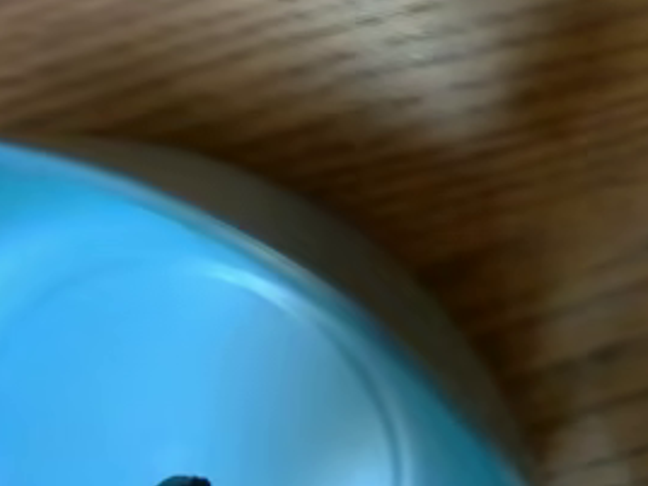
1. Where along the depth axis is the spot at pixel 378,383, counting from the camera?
15.3 cm
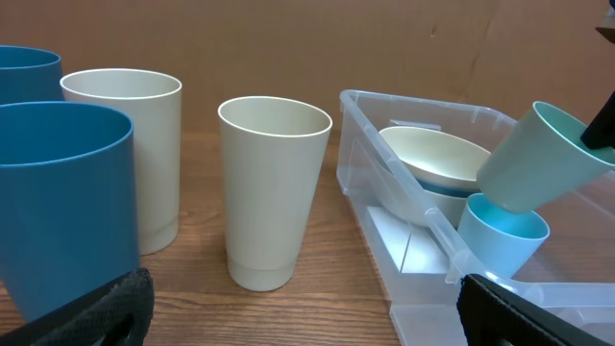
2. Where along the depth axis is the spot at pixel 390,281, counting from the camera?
31.2 cm
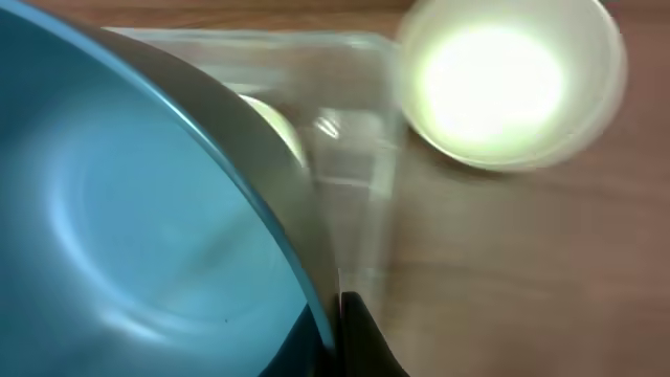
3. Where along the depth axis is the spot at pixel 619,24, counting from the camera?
30.5 cm
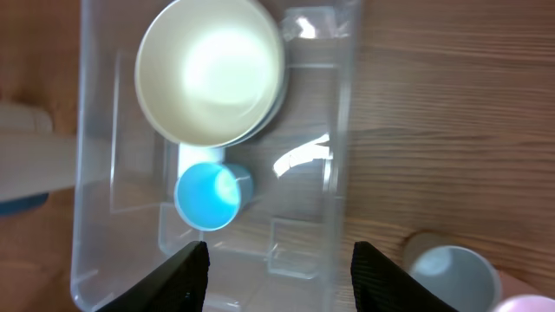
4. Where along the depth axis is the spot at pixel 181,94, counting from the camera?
35.7 cm
